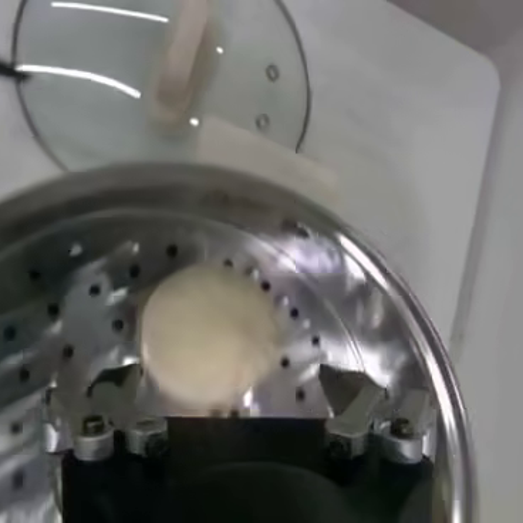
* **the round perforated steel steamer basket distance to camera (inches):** 9.6
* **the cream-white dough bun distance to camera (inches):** 9.2
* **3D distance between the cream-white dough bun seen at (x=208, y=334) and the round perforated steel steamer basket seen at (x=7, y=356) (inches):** 4.2
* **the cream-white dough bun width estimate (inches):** 3.1
